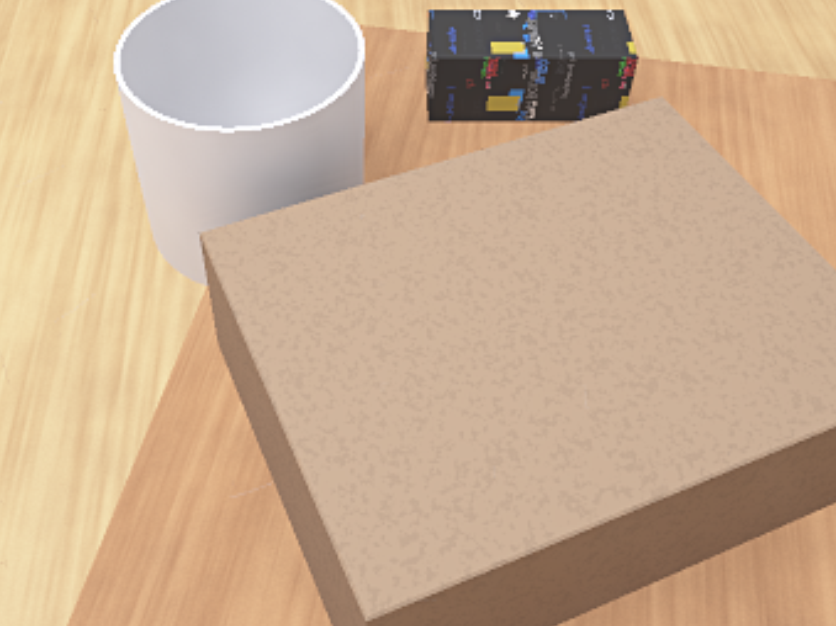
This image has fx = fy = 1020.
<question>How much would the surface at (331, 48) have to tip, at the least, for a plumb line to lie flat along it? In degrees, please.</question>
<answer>0 deg</answer>
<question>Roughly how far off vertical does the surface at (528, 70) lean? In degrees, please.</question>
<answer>1 deg</answer>
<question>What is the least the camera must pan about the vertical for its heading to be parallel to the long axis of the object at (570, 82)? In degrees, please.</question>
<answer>86 deg</answer>
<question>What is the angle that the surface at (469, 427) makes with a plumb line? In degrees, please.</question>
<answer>90 deg</answer>
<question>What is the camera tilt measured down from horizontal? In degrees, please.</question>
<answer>51 deg</answer>
